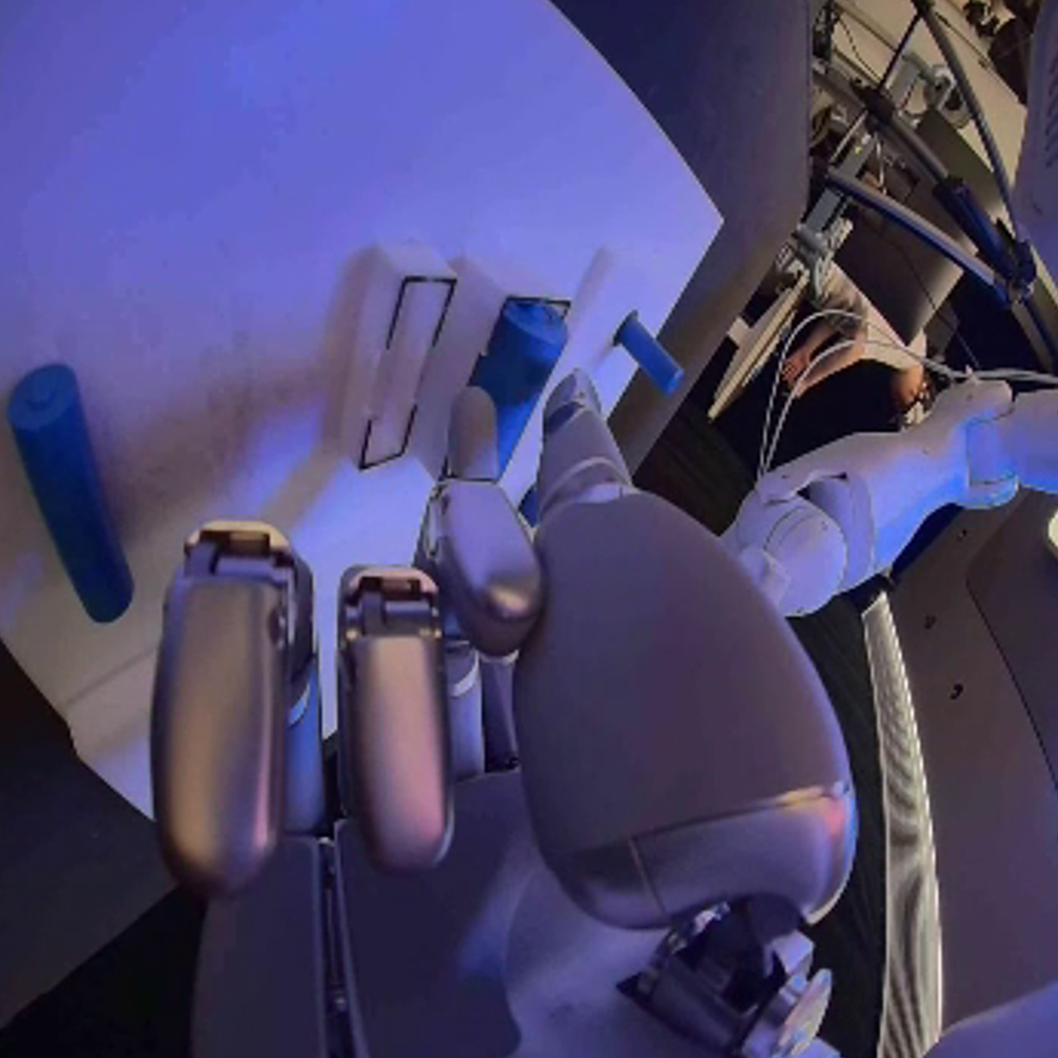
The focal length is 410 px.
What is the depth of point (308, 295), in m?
0.083
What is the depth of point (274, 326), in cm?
8.1
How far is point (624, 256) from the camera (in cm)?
18.8
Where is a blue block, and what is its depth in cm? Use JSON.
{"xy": [519, 360], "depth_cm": 12.4}
